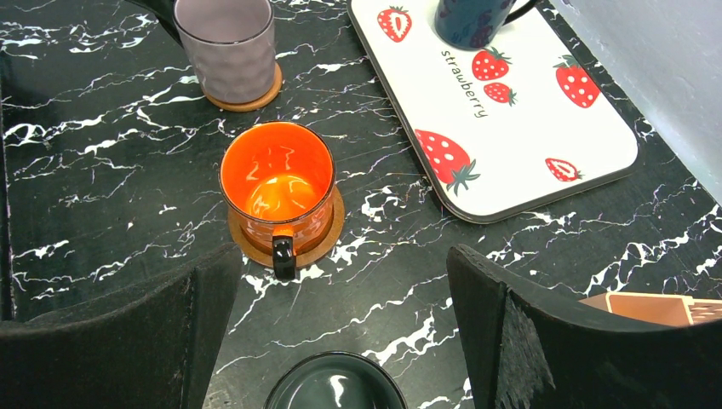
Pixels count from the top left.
Say which is nearer to the lens: the surface at x=304, y=75 or the surface at x=228, y=44. Tell me briefly.
=> Should be the surface at x=228, y=44.
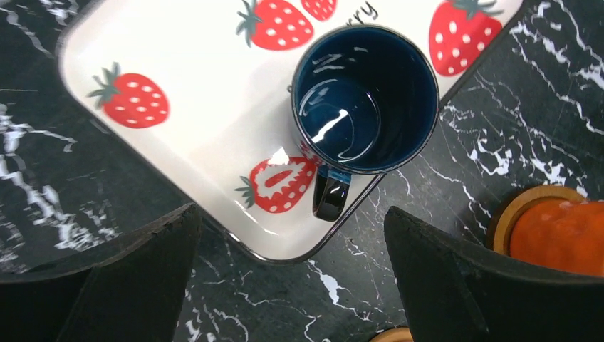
Say which is nearer to the lens: the surface at x=77, y=309 or the surface at x=518, y=90. Tell me briefly.
=> Should be the surface at x=77, y=309.
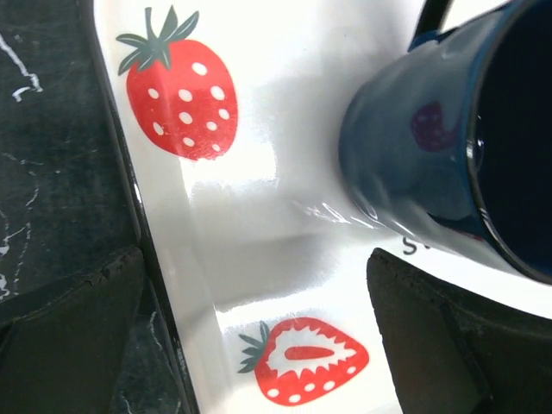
Say which is nearer to the lens: the surface at x=475, y=373 or the surface at x=251, y=242. Tell me briefly.
=> Should be the surface at x=475, y=373.
